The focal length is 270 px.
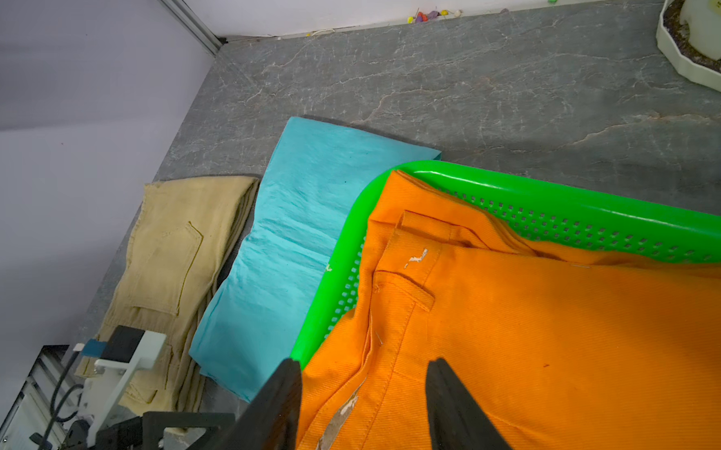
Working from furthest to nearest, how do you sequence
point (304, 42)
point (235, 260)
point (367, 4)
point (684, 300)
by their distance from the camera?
point (304, 42), point (367, 4), point (235, 260), point (684, 300)

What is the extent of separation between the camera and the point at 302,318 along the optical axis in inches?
12.65

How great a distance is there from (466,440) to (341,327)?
0.159 metres

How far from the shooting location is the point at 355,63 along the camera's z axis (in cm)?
45.7

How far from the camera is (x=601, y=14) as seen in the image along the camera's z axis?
12.68 inches

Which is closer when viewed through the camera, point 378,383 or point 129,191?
point 378,383

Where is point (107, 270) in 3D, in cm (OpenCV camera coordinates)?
(-54.0, 9.1, 58.4)

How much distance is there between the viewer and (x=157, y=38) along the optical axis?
0.561m

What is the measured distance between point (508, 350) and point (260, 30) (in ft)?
2.263

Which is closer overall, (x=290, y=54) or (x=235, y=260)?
(x=235, y=260)

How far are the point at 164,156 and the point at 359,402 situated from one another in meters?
0.663

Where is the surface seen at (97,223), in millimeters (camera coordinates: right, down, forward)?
(-537, -3, 556)

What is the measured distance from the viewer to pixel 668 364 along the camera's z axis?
6.43 inches

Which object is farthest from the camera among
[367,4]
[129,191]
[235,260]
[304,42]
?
[129,191]

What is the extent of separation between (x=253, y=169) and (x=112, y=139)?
328mm

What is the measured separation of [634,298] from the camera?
18.3 cm

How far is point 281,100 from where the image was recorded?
502mm

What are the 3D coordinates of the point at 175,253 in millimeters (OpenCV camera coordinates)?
(-291, 41, 430)

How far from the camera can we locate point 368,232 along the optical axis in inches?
9.52

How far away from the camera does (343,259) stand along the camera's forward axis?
0.793 feet

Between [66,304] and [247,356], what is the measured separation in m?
0.501

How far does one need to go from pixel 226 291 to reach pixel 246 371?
0.341 ft

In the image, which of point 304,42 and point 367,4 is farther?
point 304,42
